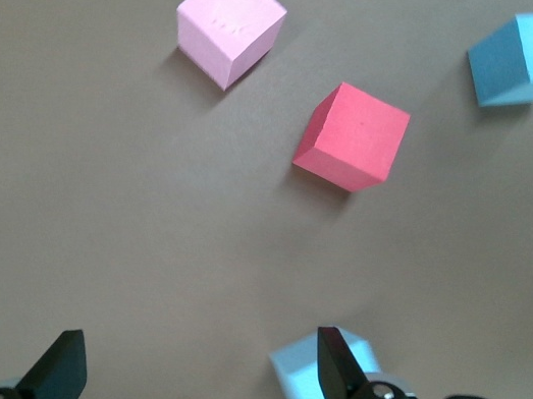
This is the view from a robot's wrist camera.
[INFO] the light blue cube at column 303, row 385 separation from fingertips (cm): 14.5
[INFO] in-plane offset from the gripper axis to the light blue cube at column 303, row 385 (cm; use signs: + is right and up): [6.4, -8.6]
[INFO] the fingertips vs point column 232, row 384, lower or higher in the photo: higher
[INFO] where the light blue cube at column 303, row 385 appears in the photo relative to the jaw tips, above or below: below
